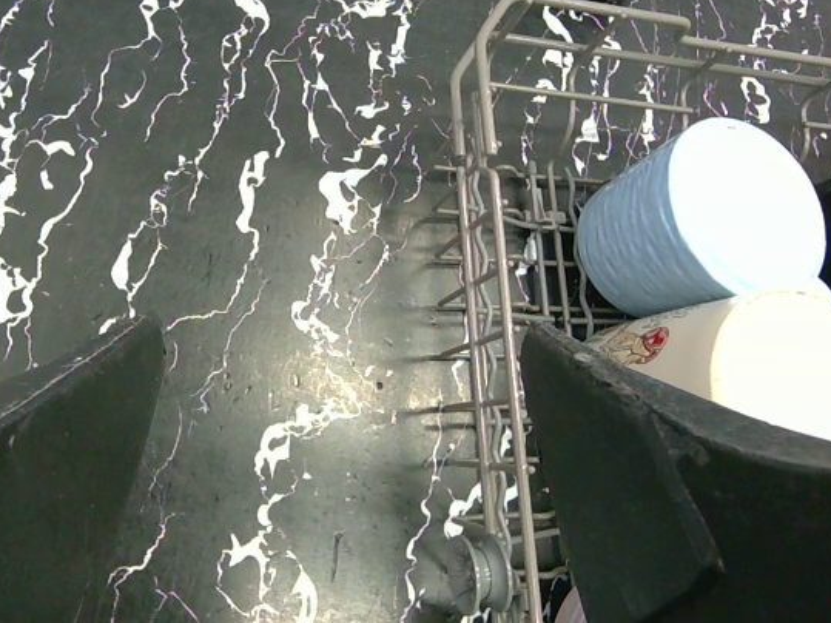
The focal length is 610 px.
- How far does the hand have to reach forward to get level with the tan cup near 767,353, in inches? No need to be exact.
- 2in.
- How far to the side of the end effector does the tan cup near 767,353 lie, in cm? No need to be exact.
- 18cm to the right.
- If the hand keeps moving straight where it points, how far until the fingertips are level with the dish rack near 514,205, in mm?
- 192mm.
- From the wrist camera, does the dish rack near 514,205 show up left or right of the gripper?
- Right.
